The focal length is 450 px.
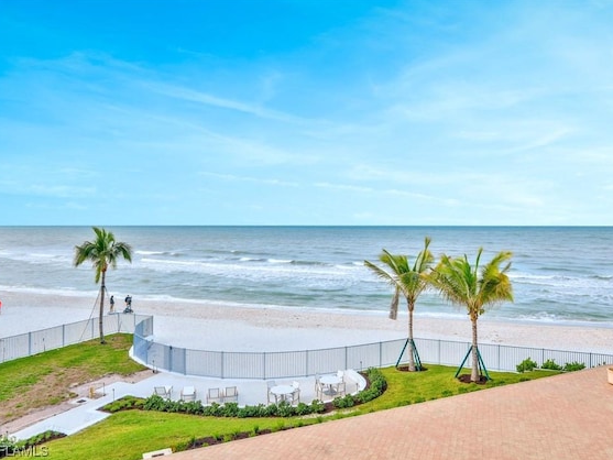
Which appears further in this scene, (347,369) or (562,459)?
(347,369)

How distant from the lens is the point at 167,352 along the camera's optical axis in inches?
710

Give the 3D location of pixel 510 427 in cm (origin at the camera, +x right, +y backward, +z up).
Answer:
(478, -1028, -464)

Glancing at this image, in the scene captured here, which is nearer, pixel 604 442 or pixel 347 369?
pixel 604 442

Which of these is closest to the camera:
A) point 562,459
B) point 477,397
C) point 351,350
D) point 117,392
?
point 562,459

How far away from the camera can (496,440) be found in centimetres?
956

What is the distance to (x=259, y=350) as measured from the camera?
22.1 meters

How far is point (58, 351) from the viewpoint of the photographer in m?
20.8

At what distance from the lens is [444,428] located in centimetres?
1030

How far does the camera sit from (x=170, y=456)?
30.9 feet

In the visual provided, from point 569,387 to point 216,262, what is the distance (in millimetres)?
65130

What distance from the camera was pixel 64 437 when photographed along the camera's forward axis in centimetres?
1204

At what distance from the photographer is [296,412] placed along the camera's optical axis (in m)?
13.1

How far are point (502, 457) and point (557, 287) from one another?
42.8 meters

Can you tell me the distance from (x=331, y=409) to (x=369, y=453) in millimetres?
4547

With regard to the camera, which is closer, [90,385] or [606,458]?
[606,458]

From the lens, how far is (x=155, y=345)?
61.7 feet

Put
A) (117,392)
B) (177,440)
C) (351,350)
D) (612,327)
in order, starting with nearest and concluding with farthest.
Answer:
(177,440) → (117,392) → (351,350) → (612,327)

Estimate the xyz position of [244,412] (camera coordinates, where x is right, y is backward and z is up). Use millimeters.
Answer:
(-1809, -13247, -5383)

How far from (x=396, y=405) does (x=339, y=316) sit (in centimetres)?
2041

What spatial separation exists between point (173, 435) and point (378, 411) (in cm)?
527

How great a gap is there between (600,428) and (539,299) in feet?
106

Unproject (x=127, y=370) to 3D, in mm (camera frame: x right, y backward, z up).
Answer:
(-7258, -18406, -5703)
